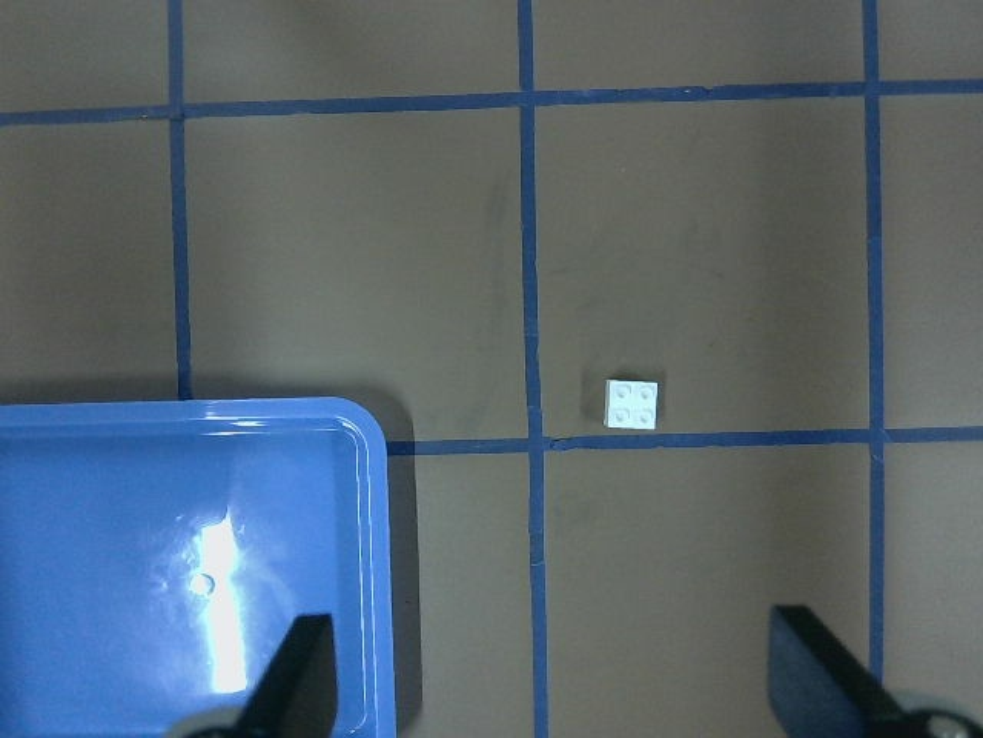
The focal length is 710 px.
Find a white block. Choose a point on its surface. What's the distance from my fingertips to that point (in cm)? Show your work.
Where the fingertips would meet: at (547, 626), depth: about 16.0 cm
White block: at (633, 400), depth: about 47.8 cm
Ahead = object depth - fingertip depth = 47.8 - 16.0 = 31.8 cm
Right of the fingertips: about 8.1 cm
Down from the fingertips: about -3.7 cm
Distance = sqrt(ahead^2 + right^2 + down^2) = sqrt(31.8^2 + 8.1^2 + (-3.7)^2) = 33.0 cm
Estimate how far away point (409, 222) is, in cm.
49.4
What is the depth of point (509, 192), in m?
0.492
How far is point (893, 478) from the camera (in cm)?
49.5
